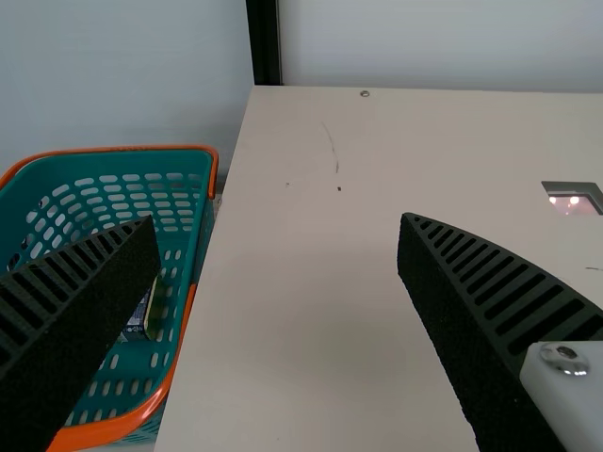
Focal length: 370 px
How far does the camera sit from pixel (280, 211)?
~15.3 in
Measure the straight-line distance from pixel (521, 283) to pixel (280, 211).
~12.3 in
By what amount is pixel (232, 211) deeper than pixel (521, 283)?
~12.0 in
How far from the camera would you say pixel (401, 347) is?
~11.4 in
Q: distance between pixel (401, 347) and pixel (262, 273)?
~5.3 in
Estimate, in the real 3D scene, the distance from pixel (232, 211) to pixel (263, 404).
~7.7 in
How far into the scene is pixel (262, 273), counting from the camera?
~13.3 in
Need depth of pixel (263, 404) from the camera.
~10.4 in
